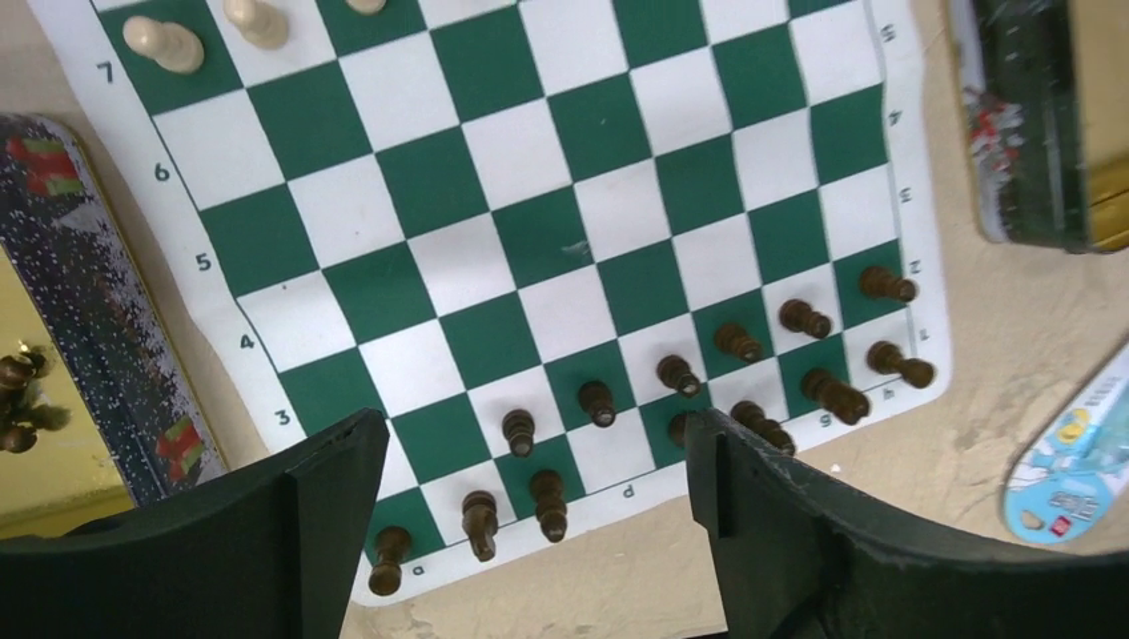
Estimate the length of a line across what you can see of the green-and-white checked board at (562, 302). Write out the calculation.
Actual span ~ 35.5 cm
Opposite edges: (187, 302), (943, 302)
Apparent span = 943 - 187 = 756 px
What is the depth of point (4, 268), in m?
0.216
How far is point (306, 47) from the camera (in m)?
0.218
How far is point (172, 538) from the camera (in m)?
0.066
